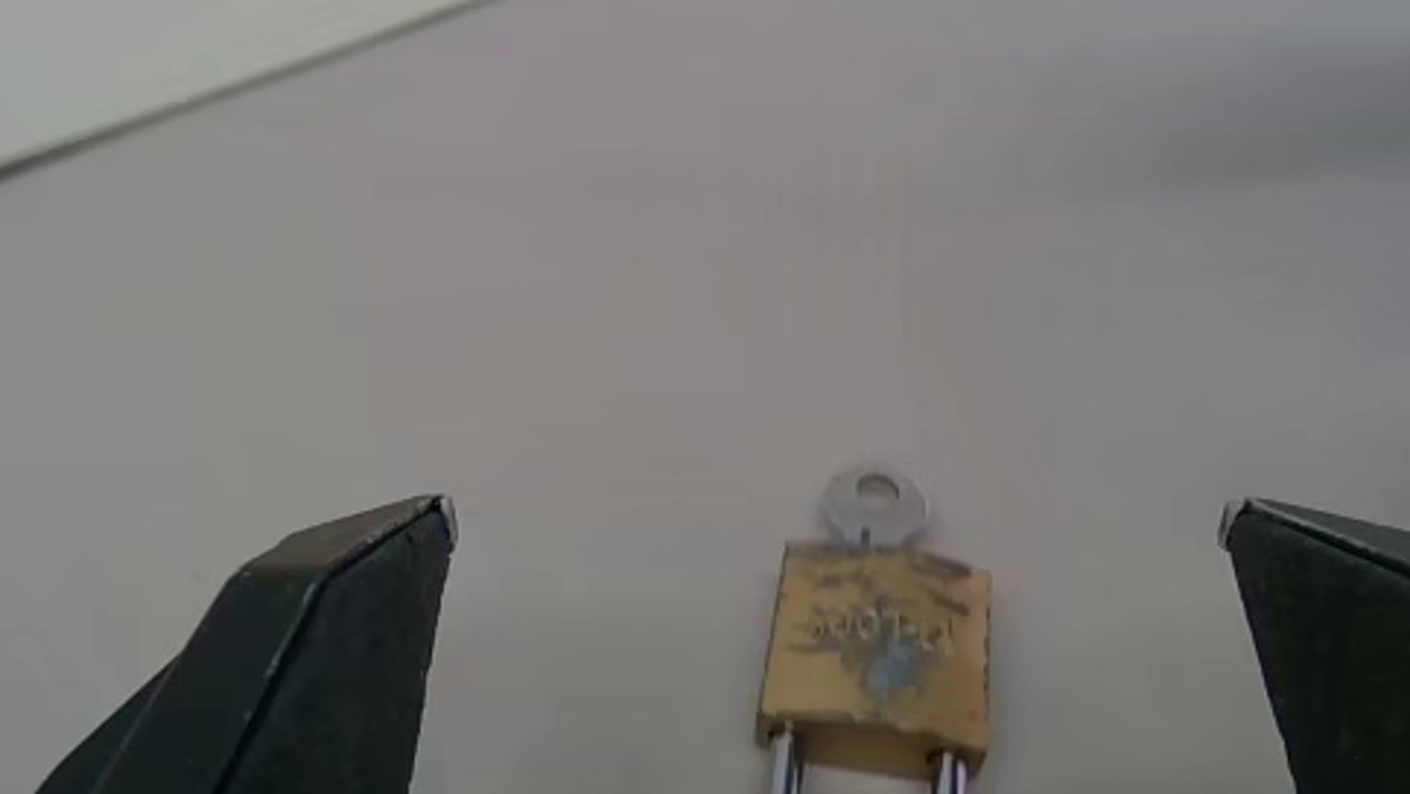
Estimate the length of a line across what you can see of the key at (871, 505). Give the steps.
True span ≈ 1.3 cm
Endpoints: (821, 505), (926, 505)
Apparent span = 926 - 821 = 105 px
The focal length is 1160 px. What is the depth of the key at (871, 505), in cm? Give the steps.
Depth = focal length * true span / apparent span = 1160 * 1.3 / 105 = 14.4 cm
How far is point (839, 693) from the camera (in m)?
0.119
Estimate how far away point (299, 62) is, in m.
0.215
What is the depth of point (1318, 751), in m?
0.087
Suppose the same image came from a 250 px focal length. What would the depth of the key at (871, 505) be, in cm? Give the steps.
Depth = focal length * true span / apparent span = 250 * 1.3 / 105 = 3.1 cm
